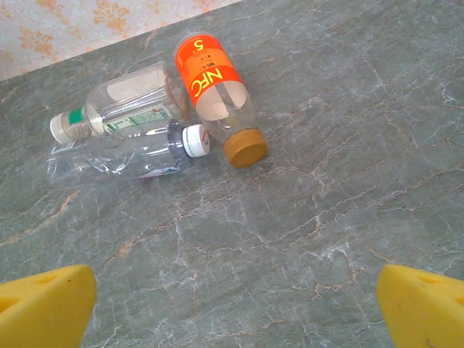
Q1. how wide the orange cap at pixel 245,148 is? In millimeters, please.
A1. Probably around 38 mm.

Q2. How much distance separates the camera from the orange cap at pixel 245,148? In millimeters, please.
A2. Roughly 257 mm.

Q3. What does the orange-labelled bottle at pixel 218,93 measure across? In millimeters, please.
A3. Something like 54 mm.

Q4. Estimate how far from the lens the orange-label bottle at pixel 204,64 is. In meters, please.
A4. The orange-label bottle at pixel 204,64 sits about 0.288 m away.

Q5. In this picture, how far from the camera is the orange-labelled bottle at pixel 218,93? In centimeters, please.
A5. The camera is 27.5 cm from the orange-labelled bottle at pixel 218,93.

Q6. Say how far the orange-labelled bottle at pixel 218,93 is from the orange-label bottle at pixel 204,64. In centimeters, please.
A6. It's about 3.9 cm.

